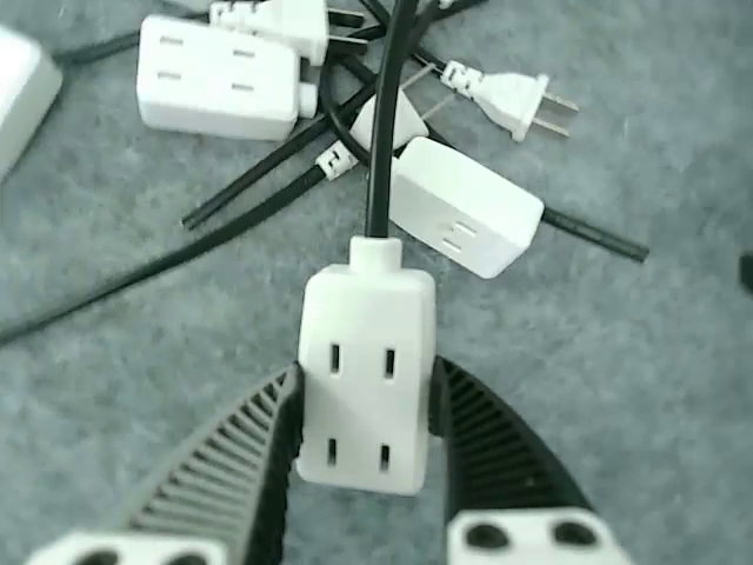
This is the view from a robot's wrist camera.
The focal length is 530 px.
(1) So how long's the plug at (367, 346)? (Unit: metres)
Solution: about 0.059 m
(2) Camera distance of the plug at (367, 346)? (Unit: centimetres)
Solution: about 12.6 cm
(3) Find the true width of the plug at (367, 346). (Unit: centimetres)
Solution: about 3.1 cm
